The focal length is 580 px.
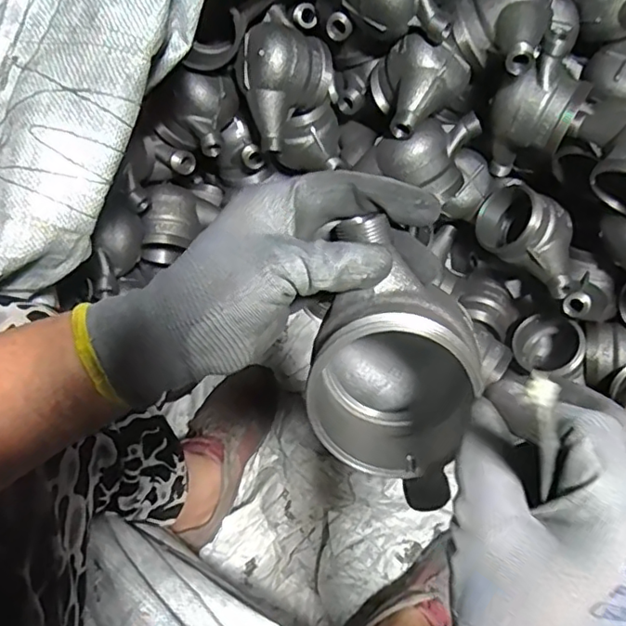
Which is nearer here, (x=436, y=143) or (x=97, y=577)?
(x=97, y=577)

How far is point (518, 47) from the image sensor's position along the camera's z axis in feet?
1.741

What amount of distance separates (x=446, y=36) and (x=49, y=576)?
1.837ft

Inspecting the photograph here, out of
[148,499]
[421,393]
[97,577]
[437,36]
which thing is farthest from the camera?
[437,36]

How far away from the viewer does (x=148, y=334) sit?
251 mm

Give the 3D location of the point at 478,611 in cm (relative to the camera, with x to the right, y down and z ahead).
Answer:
(5.9, 10.6, 20.6)

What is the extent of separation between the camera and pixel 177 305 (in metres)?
0.248

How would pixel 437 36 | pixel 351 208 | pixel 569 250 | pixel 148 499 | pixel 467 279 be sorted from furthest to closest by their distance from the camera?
pixel 467 279, pixel 569 250, pixel 437 36, pixel 148 499, pixel 351 208

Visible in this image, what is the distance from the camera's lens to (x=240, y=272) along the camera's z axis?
245 mm

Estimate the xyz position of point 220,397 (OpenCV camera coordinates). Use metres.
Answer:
(-0.119, 0.108, 0.746)

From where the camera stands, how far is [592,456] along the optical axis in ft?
0.659

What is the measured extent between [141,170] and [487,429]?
0.539 meters

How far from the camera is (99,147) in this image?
0.374 metres

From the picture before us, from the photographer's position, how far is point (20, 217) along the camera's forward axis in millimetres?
365

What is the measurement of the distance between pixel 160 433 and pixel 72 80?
0.855 feet

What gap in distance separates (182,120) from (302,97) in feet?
0.440

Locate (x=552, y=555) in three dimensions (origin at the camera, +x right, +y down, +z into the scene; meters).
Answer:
(0.082, 0.083, 0.198)

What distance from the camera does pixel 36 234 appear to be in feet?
1.214

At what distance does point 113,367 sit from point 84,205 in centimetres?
17.1

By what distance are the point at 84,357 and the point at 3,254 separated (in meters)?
0.160

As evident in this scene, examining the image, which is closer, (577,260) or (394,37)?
(394,37)

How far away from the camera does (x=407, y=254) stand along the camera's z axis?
0.915 feet

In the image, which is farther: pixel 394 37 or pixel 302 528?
pixel 302 528
